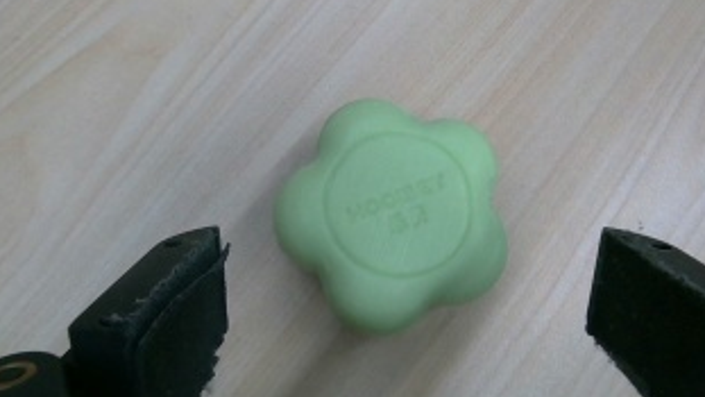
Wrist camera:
**How wide must the gripper open to fit around the green soap? Answer in centimeters. Roughly is fine. Just the number.**
6

